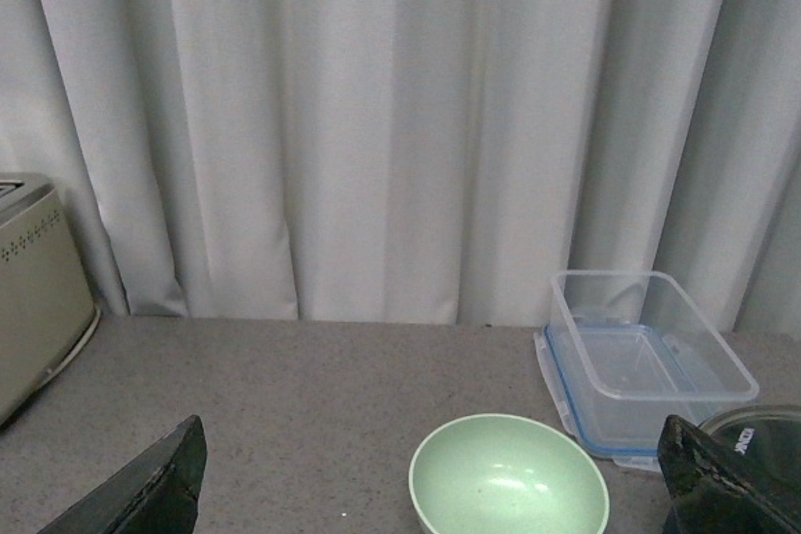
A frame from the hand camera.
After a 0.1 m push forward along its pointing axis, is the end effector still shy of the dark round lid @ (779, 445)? yes
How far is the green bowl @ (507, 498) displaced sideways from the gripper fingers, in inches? right by 3.7 in
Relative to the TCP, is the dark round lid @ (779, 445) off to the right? yes
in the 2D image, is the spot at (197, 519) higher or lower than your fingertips lower
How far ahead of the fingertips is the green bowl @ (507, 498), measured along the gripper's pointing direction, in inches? 8.7 in
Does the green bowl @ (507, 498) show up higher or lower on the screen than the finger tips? lower
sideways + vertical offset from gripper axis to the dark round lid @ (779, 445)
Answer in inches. right by 11.1 in; down by 8.5 in
